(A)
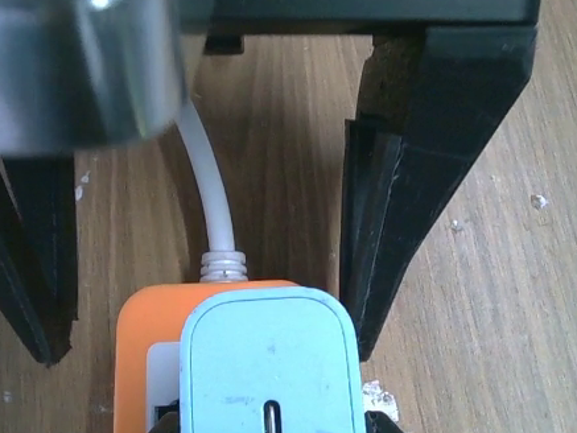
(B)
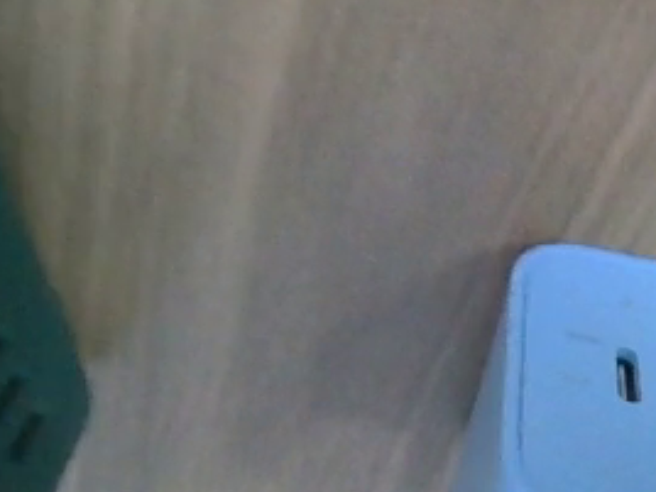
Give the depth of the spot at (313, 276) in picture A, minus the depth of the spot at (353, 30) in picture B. 5.2 centimetres
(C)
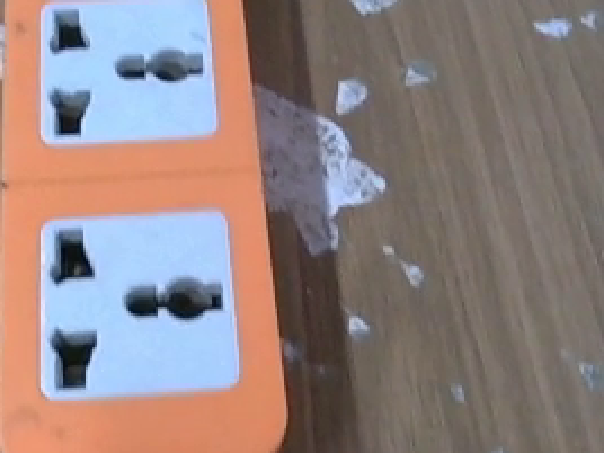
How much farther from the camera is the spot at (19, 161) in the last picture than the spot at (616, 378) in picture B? 6.1 centimetres
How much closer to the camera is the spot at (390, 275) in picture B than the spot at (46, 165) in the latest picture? 3.6 centimetres
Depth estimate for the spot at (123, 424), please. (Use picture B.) 15.4 centimetres
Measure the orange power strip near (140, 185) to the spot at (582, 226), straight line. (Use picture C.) 10.4 centimetres
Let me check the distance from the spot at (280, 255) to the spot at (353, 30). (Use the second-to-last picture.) 3.4 centimetres
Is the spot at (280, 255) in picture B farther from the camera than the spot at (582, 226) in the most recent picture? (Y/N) N
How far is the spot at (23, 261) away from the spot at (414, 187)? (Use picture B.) 4.8 centimetres
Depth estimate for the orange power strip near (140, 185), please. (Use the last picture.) 16.3 centimetres
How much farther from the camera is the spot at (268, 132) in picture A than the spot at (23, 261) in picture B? 5.1 centimetres
